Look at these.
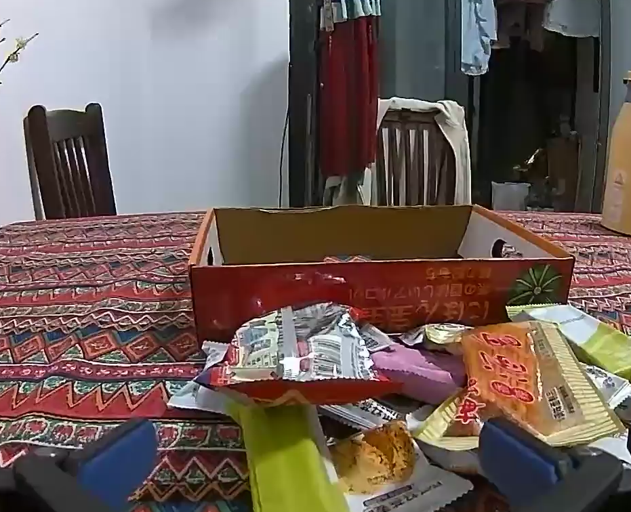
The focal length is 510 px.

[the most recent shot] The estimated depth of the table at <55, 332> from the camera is 41cm.
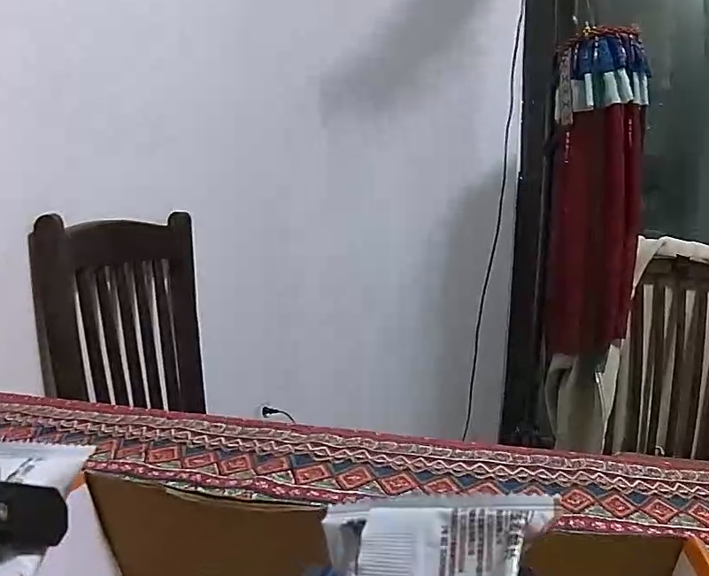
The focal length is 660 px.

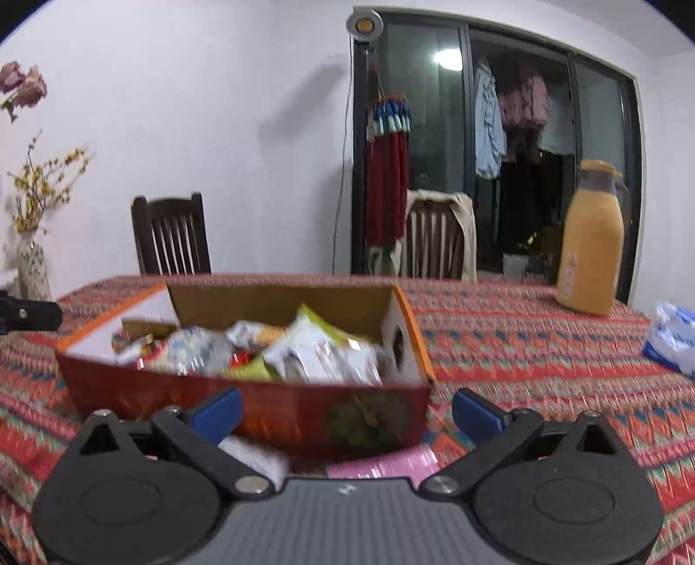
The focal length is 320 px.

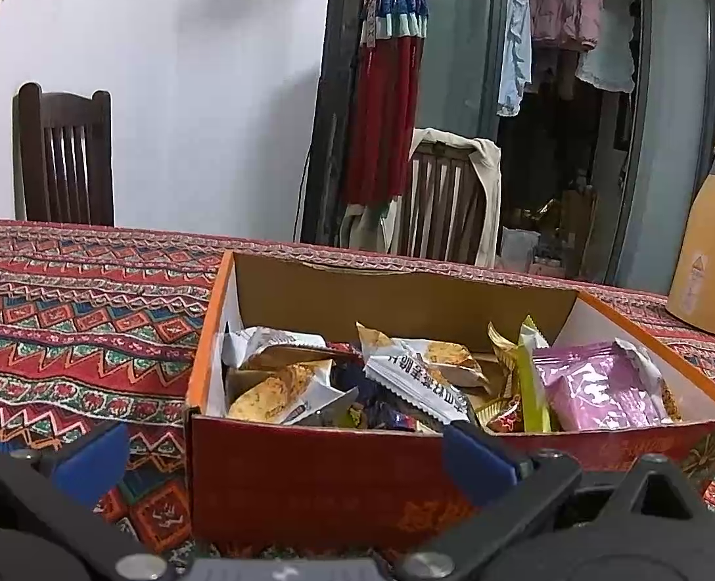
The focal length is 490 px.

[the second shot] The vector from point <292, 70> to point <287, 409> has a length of 94cm.
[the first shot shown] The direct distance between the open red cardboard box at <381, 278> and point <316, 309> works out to 8cm.
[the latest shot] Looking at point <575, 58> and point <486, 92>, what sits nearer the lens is point <486, 92>.
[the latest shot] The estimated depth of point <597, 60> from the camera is 259cm.
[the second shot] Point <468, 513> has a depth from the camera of 13cm.
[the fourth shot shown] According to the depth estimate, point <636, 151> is 223cm from the camera.
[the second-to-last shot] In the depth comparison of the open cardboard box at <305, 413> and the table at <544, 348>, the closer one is the open cardboard box.
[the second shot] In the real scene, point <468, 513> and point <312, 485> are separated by 39cm, point to point.
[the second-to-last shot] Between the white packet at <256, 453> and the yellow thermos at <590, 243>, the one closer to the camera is the white packet.
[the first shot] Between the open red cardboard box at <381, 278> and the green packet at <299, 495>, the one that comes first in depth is the green packet.
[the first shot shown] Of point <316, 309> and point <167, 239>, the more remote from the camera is point <167, 239>.
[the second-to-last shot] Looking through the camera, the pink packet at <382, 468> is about 19cm away.
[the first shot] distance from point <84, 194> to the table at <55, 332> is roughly 91cm
